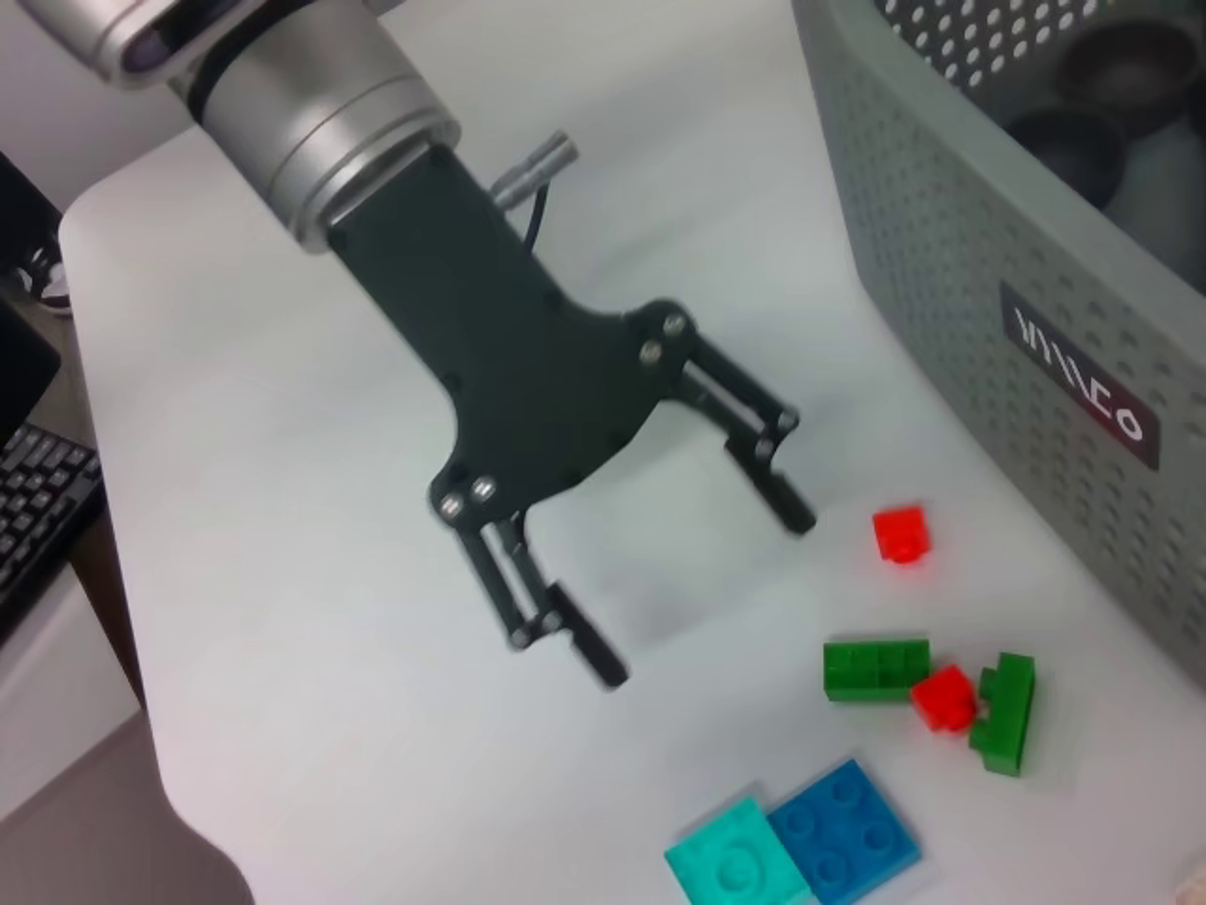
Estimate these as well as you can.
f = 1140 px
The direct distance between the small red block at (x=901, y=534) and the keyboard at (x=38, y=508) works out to 638 mm.
